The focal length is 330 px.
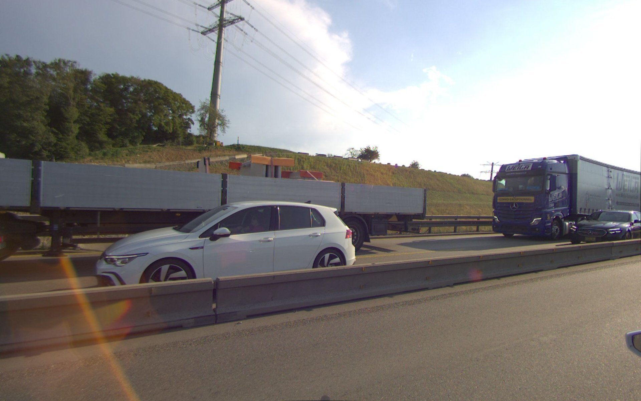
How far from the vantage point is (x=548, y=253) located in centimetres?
835

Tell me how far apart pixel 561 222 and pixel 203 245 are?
17371mm

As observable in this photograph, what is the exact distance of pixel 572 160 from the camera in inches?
646

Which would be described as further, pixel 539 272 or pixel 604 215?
pixel 604 215

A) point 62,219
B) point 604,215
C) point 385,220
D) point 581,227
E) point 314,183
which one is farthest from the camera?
point 604,215

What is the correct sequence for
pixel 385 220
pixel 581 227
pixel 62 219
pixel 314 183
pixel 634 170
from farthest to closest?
pixel 634 170
pixel 581 227
pixel 385 220
pixel 314 183
pixel 62 219

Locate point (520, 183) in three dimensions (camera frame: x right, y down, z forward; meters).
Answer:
(10.54, -1.00, 17.48)

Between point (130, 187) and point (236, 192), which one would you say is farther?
point (236, 192)

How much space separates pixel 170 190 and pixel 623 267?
10833 millimetres

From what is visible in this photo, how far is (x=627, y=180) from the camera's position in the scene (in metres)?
20.9

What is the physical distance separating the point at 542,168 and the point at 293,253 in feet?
47.6

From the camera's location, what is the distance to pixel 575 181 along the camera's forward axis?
16.6m

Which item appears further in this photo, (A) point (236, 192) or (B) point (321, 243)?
(A) point (236, 192)

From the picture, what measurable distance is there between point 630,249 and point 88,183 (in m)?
15.9

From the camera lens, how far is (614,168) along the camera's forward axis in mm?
19631

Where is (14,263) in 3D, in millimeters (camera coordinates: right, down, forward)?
(-6387, 1205, 6809)

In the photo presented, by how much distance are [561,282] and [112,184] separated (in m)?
9.06

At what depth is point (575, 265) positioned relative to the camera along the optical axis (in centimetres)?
823

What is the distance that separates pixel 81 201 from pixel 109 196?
0.46 meters

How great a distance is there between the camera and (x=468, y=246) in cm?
1148

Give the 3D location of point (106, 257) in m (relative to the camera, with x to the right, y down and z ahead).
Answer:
(-5.23, 1.26, 7.93)

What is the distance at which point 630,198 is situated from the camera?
69.8 feet

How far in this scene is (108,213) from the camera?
701cm
